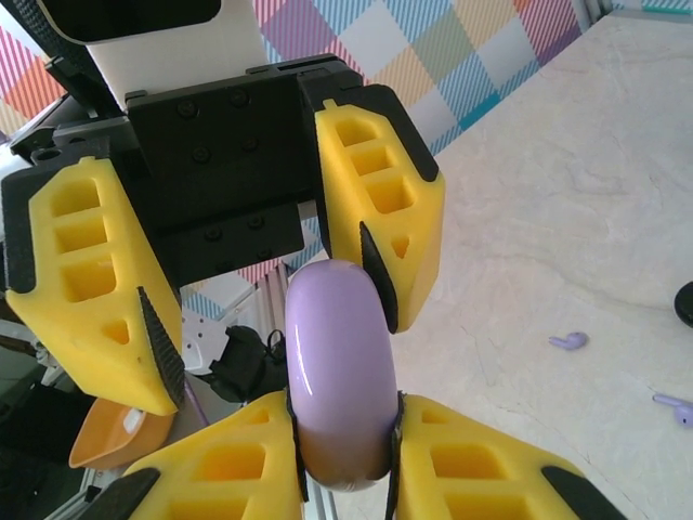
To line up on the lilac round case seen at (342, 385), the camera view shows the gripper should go up.
